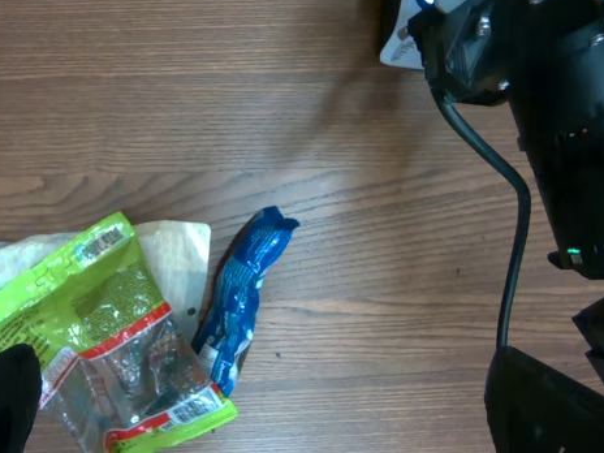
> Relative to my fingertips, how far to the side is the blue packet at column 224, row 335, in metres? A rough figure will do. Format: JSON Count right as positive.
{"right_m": -0.03}
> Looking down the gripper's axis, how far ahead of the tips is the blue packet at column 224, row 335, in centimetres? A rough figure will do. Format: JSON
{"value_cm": 20}
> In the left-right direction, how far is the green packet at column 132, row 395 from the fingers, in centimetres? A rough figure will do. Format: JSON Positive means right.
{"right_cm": -9}
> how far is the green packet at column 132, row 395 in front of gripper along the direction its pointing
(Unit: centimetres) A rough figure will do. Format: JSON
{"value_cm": 16}
